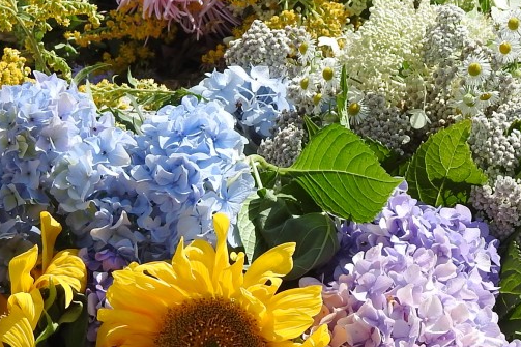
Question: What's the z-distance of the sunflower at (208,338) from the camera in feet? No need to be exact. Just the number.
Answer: 5

